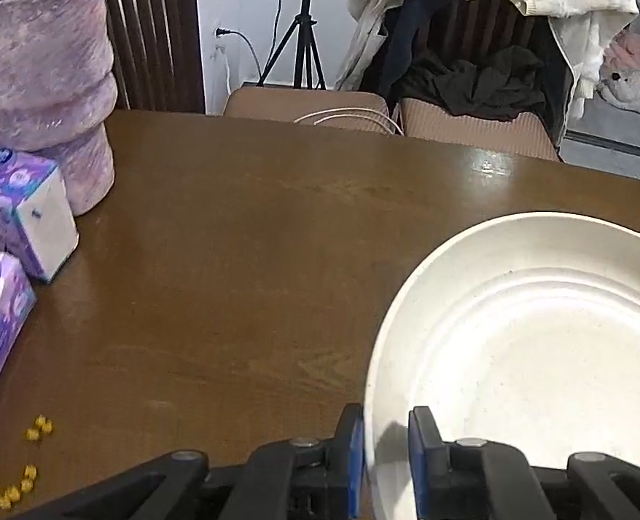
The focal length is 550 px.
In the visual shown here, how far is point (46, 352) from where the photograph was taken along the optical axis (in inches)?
16.39

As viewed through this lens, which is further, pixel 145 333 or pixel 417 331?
pixel 145 333

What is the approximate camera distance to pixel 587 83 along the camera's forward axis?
1.266 metres

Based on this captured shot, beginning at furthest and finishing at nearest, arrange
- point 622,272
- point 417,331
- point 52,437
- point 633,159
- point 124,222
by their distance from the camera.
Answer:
point 633,159 → point 124,222 → point 52,437 → point 622,272 → point 417,331

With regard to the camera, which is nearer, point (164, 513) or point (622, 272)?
point (164, 513)

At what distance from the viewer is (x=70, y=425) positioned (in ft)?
1.227

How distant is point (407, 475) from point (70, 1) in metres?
0.425

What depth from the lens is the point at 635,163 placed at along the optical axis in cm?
211.8

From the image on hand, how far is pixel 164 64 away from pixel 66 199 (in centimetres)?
60.0

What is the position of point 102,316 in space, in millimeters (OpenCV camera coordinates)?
(-191, 47, 447)

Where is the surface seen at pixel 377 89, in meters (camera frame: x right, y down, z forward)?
(0.137, -0.427, 1.309)

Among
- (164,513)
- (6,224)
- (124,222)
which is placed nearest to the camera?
(164,513)

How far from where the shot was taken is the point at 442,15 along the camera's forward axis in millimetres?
1218

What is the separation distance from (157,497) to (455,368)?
12.6 centimetres

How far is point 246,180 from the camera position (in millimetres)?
587

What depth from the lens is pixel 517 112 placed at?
4.107ft

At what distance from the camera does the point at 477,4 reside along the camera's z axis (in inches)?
46.76

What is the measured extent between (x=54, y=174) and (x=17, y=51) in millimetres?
112

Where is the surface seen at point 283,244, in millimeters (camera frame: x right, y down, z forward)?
(-35, -15, 522)

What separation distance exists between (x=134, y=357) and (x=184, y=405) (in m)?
0.063

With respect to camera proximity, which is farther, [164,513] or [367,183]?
[367,183]

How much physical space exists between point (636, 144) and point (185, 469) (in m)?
2.706

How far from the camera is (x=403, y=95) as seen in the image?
1272 millimetres
